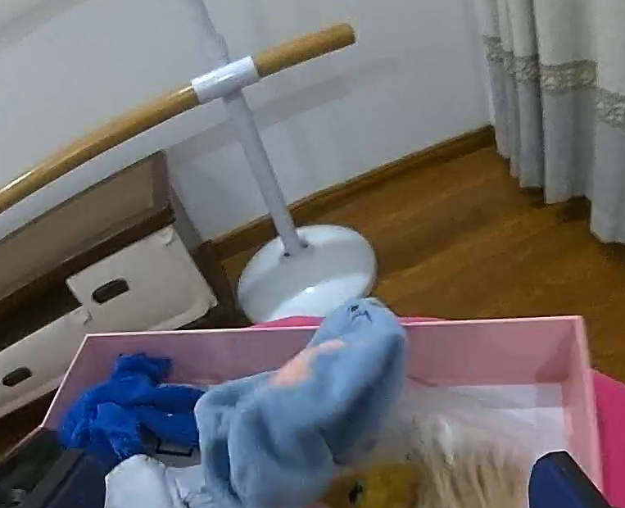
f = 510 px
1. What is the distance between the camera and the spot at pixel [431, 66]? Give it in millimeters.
1456mm from the camera.
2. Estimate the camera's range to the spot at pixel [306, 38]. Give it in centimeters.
It's 98.0cm away.
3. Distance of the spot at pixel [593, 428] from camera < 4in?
no
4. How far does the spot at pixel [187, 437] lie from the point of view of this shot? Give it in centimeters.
I'd say 24.7cm.
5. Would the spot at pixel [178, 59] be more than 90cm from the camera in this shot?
yes
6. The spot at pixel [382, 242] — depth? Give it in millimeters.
It's about 1433mm away.
